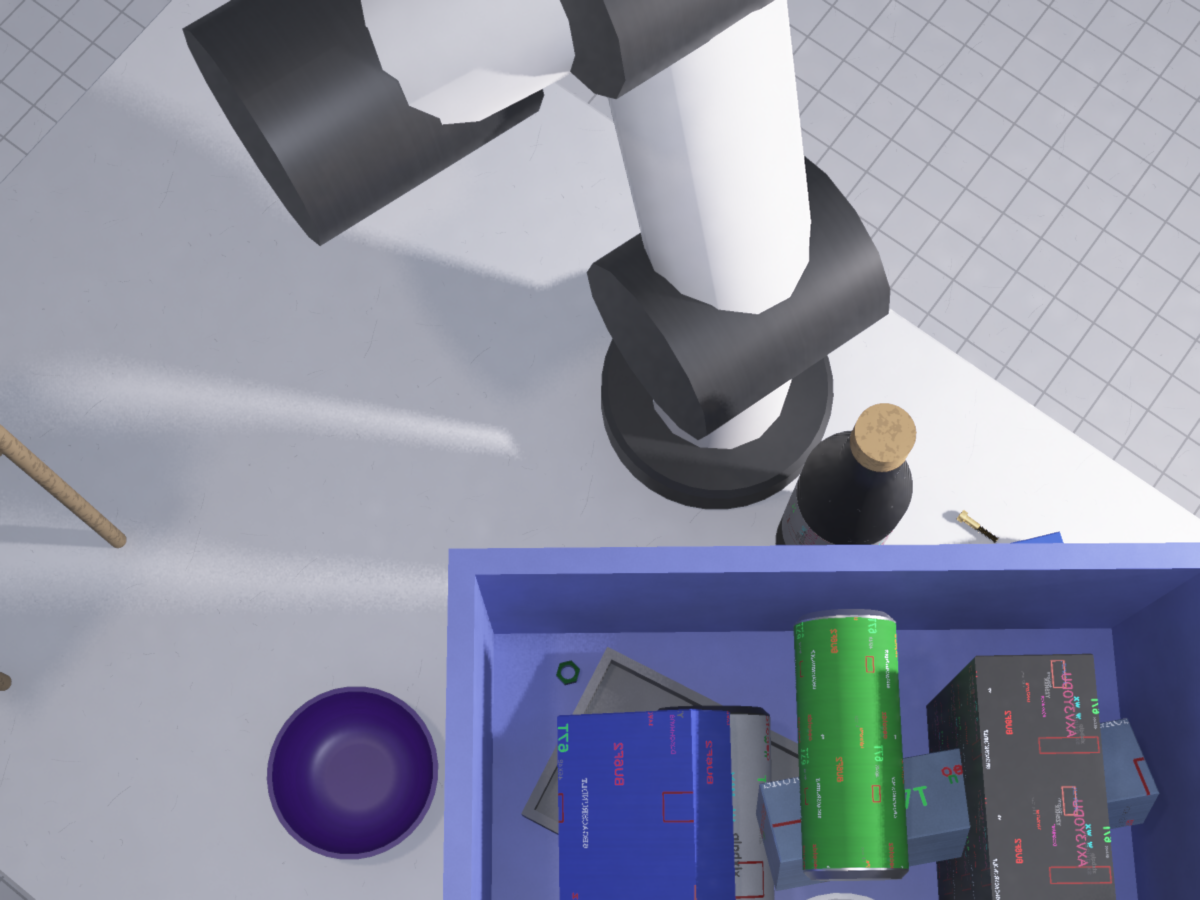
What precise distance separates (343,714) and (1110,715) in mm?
455

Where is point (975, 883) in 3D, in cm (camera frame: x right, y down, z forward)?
(18.9, 21.9, 85.5)

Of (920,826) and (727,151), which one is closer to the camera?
(727,151)

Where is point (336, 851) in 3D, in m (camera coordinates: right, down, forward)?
(-0.150, 0.228, 0.961)

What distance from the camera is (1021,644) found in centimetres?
102.0

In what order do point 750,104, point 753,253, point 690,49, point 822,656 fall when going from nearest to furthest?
point 690,49 < point 750,104 < point 753,253 < point 822,656

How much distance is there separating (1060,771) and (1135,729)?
176 mm

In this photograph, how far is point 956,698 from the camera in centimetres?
90.0

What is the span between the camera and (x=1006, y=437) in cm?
106.0

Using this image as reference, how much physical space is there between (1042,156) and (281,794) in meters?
1.308

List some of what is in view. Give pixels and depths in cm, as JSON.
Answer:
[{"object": "bolt", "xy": [976, 525], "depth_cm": 103.7}, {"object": "nut", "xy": [562, 667], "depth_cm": 100.8}]

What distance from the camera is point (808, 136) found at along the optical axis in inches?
76.93

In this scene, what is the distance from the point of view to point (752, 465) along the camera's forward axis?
3.340 feet

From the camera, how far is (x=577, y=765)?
0.905 meters

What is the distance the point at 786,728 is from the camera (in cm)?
100.5

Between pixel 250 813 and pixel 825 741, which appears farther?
pixel 250 813

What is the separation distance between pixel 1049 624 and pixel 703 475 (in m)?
0.224

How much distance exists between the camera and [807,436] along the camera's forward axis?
102.3 cm
